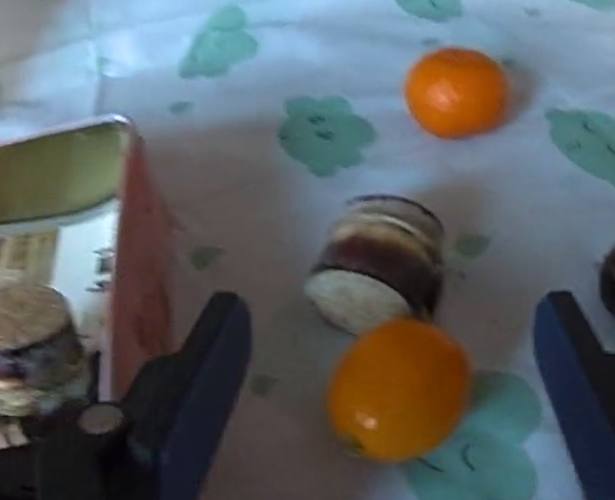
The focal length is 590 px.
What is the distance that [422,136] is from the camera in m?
0.26

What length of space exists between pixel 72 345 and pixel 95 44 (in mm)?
252

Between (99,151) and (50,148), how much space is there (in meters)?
0.02

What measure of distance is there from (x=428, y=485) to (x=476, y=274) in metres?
0.08

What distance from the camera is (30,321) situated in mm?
159

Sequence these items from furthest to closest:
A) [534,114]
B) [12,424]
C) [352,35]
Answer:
1. [352,35]
2. [534,114]
3. [12,424]

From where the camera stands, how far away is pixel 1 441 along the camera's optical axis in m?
0.17

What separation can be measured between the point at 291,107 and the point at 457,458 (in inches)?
7.71

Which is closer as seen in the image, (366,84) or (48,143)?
(48,143)

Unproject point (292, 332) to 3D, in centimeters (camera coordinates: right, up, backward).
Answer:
(-0.5, -2.8, -19.4)

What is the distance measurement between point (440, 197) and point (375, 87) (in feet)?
0.30

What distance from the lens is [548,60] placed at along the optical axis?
0.969 ft

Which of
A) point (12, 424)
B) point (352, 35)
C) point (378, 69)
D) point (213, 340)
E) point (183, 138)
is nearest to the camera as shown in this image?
point (213, 340)

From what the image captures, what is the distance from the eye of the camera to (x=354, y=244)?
173mm

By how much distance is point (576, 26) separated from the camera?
0.32m

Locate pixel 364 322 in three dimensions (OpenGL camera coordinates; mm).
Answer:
(17, -23, -181)

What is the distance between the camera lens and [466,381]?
0.15 meters

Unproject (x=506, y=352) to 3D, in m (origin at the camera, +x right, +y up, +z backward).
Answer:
(0.062, -0.034, -0.175)

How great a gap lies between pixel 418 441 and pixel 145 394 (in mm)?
76

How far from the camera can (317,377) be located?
0.18m

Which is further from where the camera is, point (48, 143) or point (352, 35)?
point (352, 35)

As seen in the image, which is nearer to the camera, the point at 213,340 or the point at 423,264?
the point at 213,340

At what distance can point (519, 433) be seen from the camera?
15.5 centimetres
